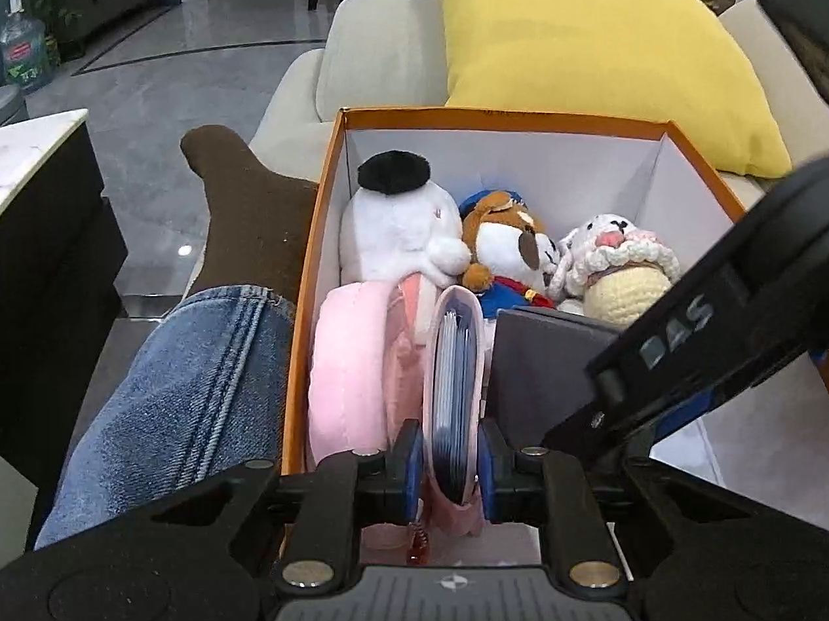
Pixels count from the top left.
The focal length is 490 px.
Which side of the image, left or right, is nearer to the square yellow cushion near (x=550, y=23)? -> Right
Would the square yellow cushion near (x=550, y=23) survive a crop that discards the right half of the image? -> No
